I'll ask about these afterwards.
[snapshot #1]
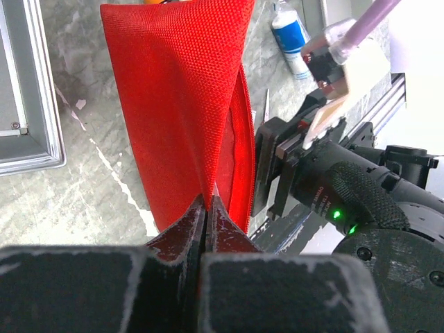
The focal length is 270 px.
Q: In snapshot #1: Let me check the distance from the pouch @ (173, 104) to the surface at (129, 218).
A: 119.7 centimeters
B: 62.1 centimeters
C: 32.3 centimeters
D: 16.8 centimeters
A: D
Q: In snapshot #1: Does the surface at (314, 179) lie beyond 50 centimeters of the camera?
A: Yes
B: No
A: B
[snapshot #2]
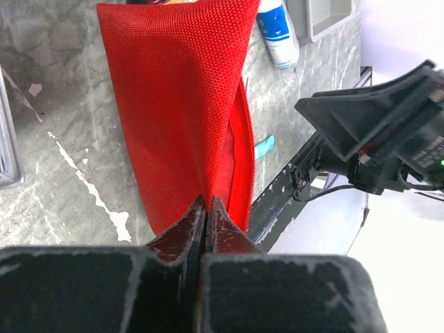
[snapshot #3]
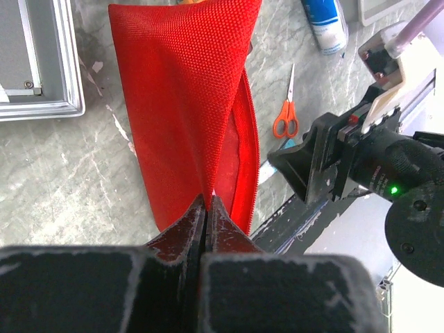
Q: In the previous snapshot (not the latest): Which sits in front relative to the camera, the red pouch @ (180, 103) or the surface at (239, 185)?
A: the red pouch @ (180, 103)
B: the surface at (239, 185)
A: A
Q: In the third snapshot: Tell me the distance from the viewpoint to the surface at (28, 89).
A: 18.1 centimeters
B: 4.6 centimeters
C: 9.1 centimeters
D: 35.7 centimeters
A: A
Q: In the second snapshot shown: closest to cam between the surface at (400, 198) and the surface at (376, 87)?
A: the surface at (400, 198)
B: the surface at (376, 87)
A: B
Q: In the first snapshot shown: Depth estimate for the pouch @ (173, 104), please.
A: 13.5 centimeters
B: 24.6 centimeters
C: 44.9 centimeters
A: A
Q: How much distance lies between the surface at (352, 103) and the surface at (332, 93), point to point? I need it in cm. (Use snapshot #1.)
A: 1.6 centimeters
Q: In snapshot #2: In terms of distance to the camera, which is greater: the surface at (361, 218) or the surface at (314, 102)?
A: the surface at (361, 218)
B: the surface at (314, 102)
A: A
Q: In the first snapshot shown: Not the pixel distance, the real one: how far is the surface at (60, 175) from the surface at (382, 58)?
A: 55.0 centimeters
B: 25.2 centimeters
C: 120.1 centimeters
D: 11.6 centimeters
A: B
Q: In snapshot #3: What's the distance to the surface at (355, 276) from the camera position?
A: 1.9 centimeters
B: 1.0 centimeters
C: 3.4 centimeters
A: C
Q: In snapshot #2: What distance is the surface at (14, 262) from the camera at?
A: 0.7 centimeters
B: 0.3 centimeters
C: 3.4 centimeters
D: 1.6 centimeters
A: C
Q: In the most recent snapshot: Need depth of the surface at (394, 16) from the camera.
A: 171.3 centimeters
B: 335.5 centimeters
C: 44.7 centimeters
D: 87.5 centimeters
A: C
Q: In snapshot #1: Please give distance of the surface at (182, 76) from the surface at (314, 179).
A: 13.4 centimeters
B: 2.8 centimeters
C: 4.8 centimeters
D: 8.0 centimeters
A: A
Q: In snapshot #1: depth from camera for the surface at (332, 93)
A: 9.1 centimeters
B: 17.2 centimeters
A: B
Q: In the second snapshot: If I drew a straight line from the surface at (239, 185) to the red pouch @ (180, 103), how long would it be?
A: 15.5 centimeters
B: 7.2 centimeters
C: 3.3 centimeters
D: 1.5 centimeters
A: B
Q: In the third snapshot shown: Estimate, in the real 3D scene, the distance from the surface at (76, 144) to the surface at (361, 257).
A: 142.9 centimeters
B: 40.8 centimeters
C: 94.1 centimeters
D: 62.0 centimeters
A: D
